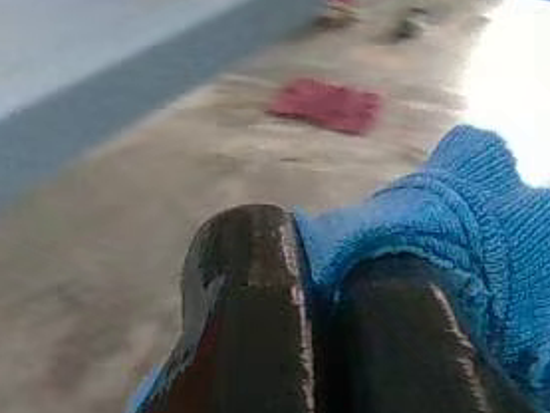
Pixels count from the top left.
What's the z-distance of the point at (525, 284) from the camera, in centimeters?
Around 9.7 cm.

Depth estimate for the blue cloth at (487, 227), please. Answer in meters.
Around 0.096 m.

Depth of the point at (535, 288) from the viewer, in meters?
Around 0.098 m.

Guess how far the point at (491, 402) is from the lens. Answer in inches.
Around 2.5 in.

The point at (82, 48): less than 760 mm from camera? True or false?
True.

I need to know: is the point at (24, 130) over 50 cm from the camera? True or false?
False.

